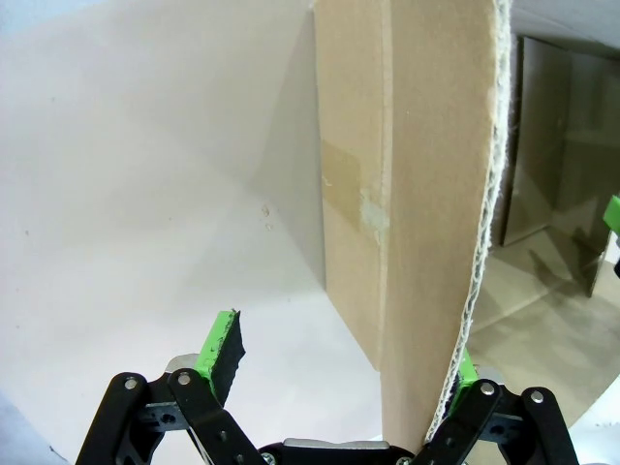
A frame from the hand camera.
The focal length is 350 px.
For this image, determine the depth of the spot at pixel (x=214, y=291).
That's 28.8 centimeters.
Could you tell me how far apart the spot at pixel (x=544, y=248) and the spot at pixel (x=108, y=261) really are?
Just about 45.6 centimeters.
How far is the spot at pixel (x=44, y=242) from me, looking through this camera?
Close to 21.6 centimeters.
From this vantage point, how far off is the spot at pixel (x=544, y=248)?
I'd estimate 35.8 centimeters.
depth of the spot at pixel (x=519, y=213)
Maybe 37.1 centimeters.
Give me the direct distance from the spot at pixel (x=214, y=291) to the spot at pixel (x=519, y=213).
The distance is about 35.2 centimeters.
Depth estimate for the spot at pixel (x=252, y=164), please.
Looks like 25.3 centimeters.
